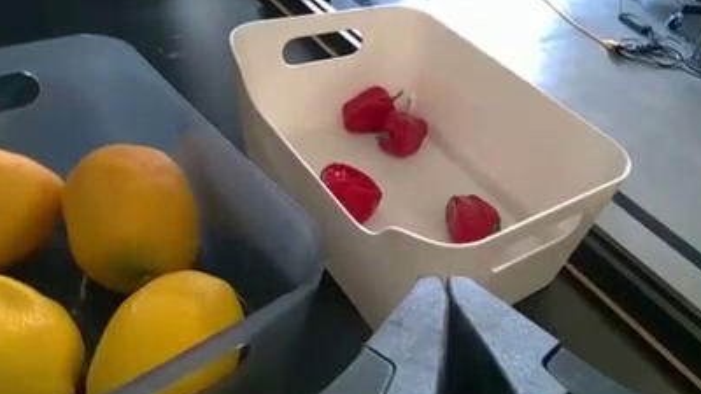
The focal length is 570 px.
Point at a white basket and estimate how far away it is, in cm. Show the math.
Pixel: (512, 149)
Edge pixels: (235, 57), (555, 275)
Apparent size = sqrt((555 - 235)^2 + (275 - 57)^2) = 387 px
True size ≈ 21.3 cm
Depth = focal length * true size / apparent size = 570 * 21.3 / 387 = 31.4 cm
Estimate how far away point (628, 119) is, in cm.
223.2
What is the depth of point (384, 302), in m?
0.250
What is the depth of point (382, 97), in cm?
38.4
